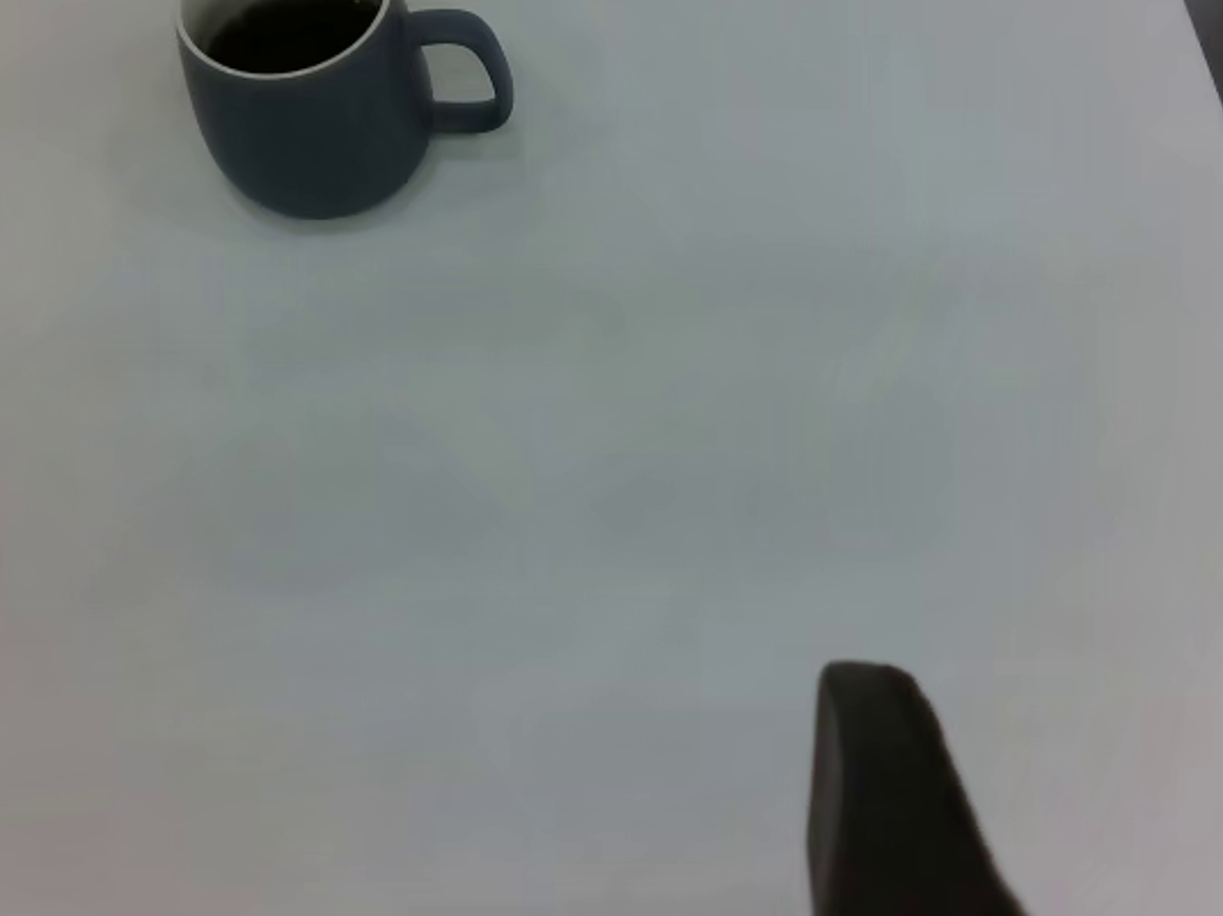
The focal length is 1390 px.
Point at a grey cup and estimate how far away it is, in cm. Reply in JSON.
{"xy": [308, 104], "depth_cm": 51.6}
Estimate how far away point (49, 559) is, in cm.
50.7
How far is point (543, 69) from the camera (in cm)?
61.4
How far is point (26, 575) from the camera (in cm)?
50.4
